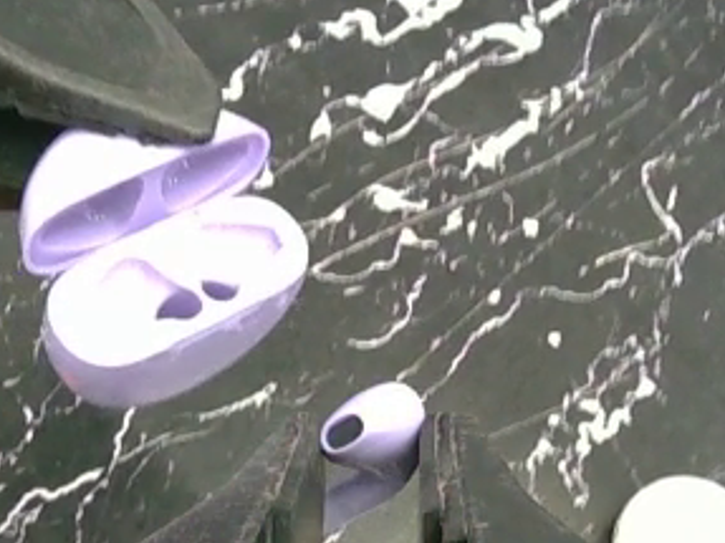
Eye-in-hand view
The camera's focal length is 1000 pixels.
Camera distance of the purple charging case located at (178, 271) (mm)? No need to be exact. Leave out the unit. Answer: 170
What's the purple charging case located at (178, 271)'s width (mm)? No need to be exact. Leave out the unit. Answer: 43
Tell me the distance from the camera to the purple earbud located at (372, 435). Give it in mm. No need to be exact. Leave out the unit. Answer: 146
